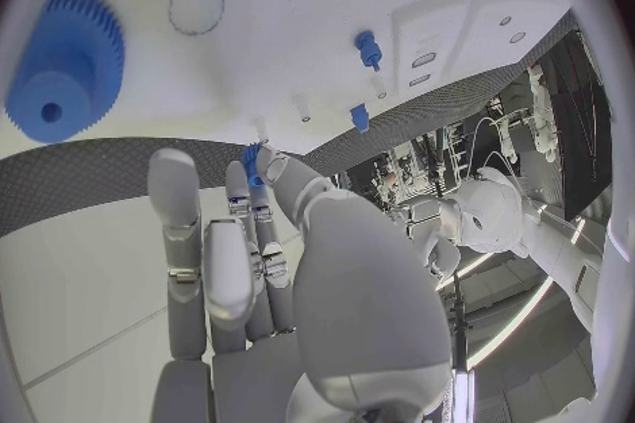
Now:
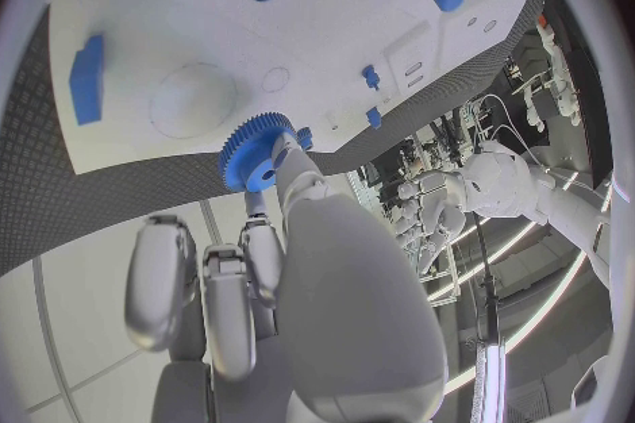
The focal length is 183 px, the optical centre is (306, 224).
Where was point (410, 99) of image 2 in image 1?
[404, 104]
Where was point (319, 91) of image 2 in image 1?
[286, 52]
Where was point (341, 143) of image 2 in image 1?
[315, 144]
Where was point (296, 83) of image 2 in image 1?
[244, 25]
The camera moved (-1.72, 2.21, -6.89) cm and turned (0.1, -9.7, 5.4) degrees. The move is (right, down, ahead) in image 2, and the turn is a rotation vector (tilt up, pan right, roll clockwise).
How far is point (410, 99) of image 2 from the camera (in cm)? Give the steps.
In image 1: (404, 104)
Lens distortion: too large to triangulate
Estimated depth ≈ 28.0 cm
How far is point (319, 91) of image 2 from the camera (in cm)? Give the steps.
In image 1: (286, 52)
Lens distortion: too large to triangulate
Estimated depth ≈ 16.6 cm
